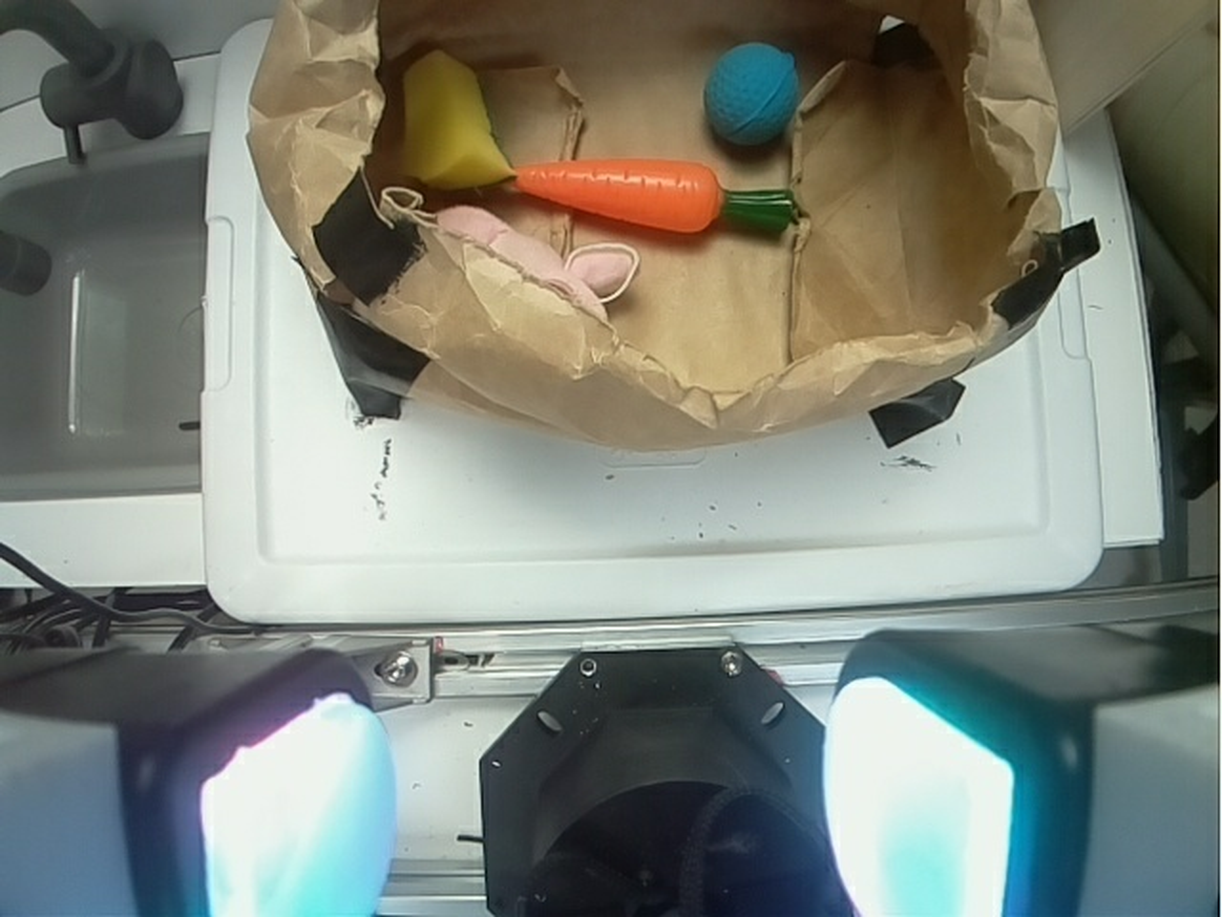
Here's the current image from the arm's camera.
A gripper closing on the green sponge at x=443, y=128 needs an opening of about 4 centimetres.
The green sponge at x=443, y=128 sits 25 centimetres from the camera.
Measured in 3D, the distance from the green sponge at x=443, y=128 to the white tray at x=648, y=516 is 18 centimetres.
